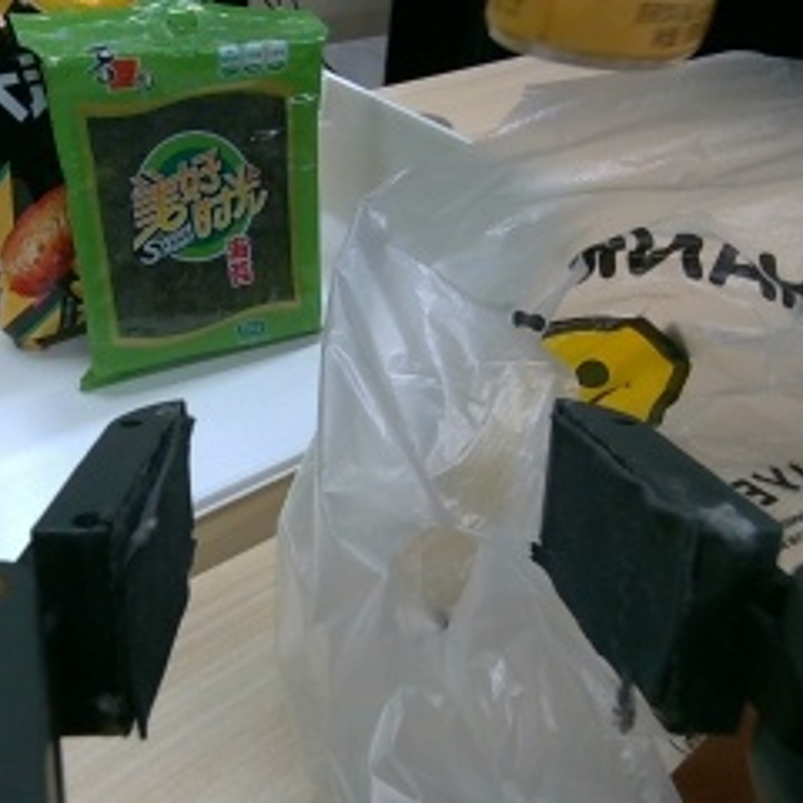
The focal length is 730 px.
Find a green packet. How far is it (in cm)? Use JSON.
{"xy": [179, 78], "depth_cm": 26.2}
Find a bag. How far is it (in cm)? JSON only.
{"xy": [707, 255], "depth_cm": 23.2}
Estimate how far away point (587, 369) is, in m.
0.251
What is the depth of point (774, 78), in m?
0.222
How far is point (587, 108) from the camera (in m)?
0.219
